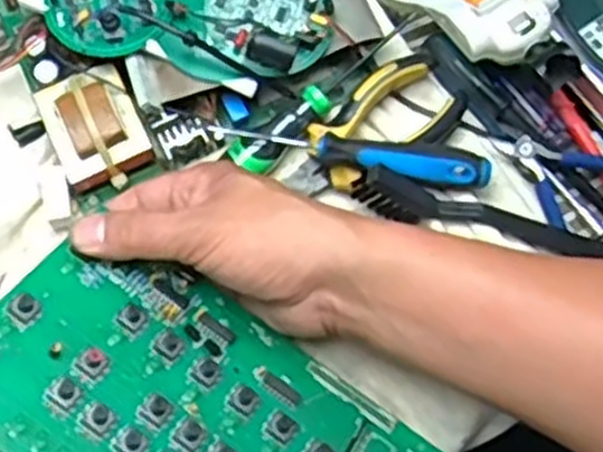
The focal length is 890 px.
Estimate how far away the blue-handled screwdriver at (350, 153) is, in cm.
47.9
